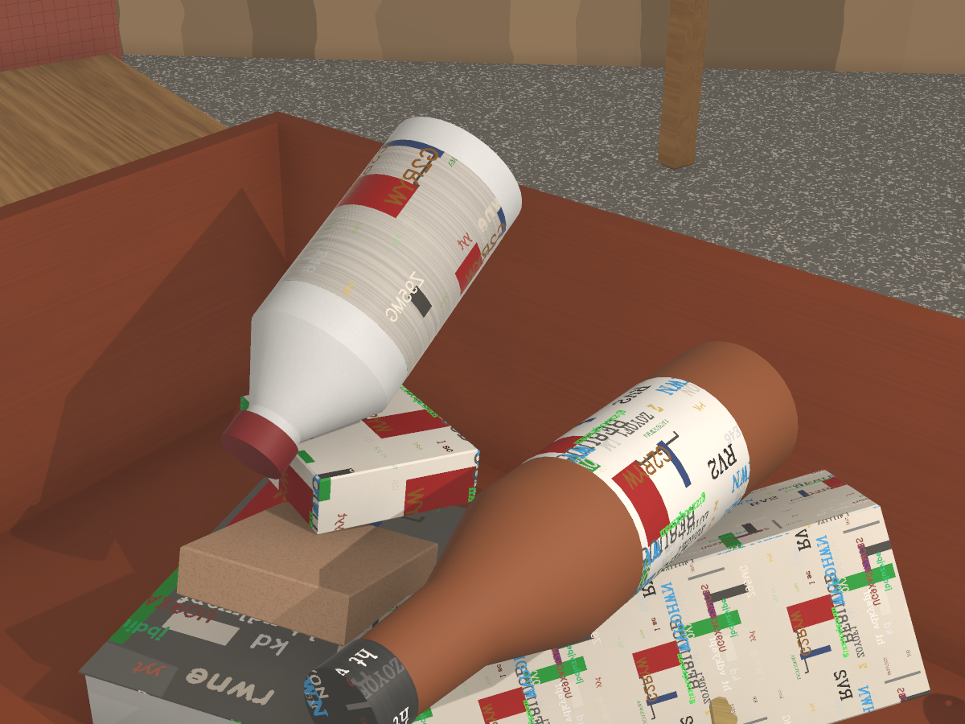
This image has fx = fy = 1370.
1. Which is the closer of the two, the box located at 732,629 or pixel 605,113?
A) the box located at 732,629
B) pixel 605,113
A
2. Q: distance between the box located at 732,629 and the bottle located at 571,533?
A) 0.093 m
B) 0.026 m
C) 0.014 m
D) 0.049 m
A
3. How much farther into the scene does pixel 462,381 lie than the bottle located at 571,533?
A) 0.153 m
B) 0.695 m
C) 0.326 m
C
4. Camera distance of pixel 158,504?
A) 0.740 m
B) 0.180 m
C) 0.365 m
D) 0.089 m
A
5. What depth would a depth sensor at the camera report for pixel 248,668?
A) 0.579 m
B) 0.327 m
A
